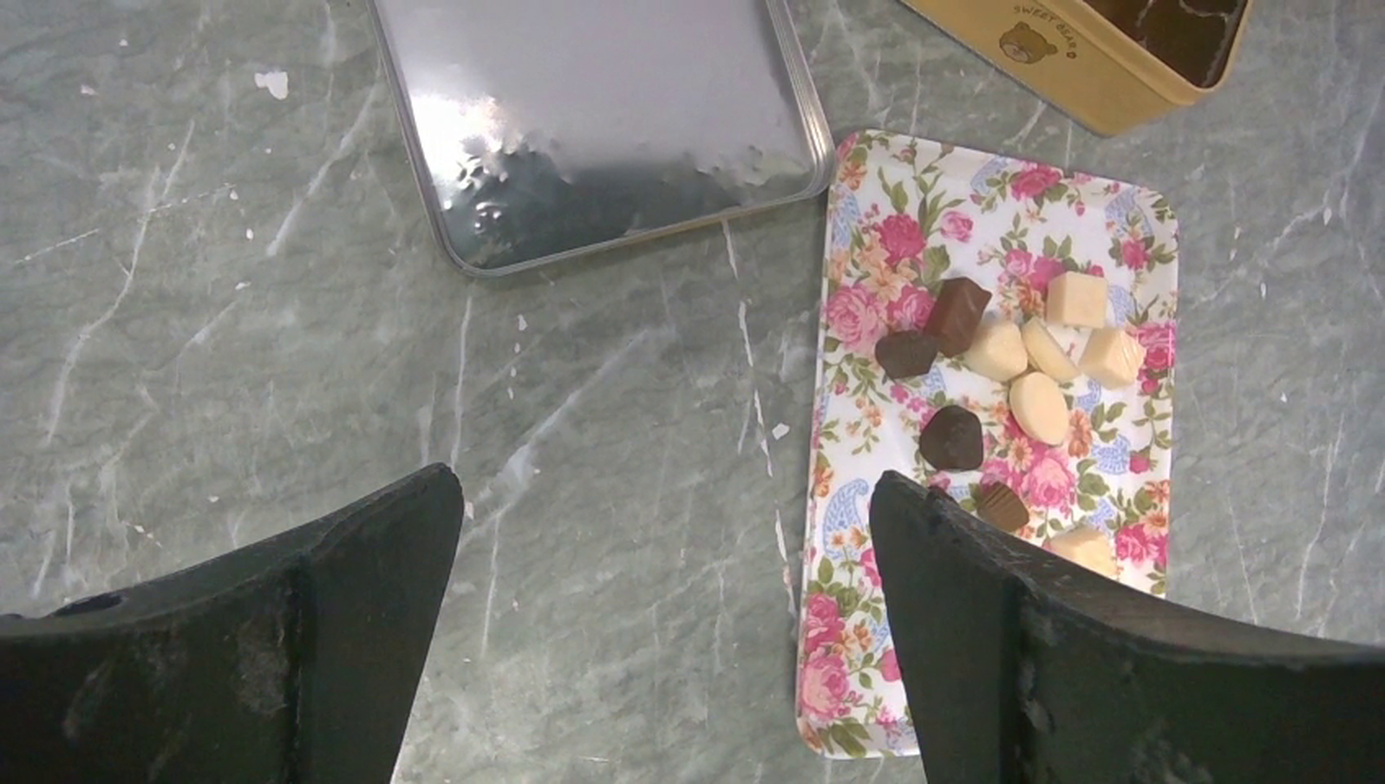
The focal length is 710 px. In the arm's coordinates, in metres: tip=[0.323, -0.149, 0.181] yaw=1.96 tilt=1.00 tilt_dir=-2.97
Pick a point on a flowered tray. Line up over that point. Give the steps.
Flowered tray: at (944, 211)
Where the gripper would land: (557, 464)
Gap right in the picture ≈ 0.193 m
Gap up in the picture ≈ 0.130 m
Picture right, in the arm's axes = (cos(yaw), sin(yaw)) = (cos(1.96), sin(1.96)) = (-0.379, 0.925)
Picture up, in the arm's axes = (-sin(yaw), cos(yaw)) = (-0.925, -0.379)
Move = gap right × picture right + gap up × picture up = 0.193 × (-0.379, 0.925) + 0.130 × (-0.925, -0.379) = (-0.193, 0.129) m
Goal = tip + move = (0.323, -0.149) + (-0.193, 0.129) = (0.130, -0.020) m
Distance to move = √((-0.193)² + 0.129²) = 0.232 m
Lined up before moving (within 0.02 m)? 0.232 ≥ 0.02, so no
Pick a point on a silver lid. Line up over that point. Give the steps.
Silver lid: at (613, 118)
Where the gripper would land: (557, 464)
Gap right in the picture ≈ 0.021 m
Gap up in the picture ≈ 0.156 m
Picture right, in the arm's axes = (cos(yaw), sin(yaw)) = (cos(1.96), sin(1.96)) = (-0.379, 0.925)
Picture up, in the arm's axes = (-sin(yaw), cos(yaw)) = (-0.925, -0.379)
Move = gap right × picture right + gap up × picture up = 0.021 × (-0.379, 0.925) + 0.156 × (-0.925, -0.379) = (-0.152, -0.040) m
Goal = tip + move = (0.323, -0.149) + (-0.152, -0.040) = (0.171, -0.189) m
Distance to move = √((-0.152)² + (-0.040)²) = 0.157 m
Lined up before moving (within 0.02 m)? 0.157 ≥ 0.02, so no
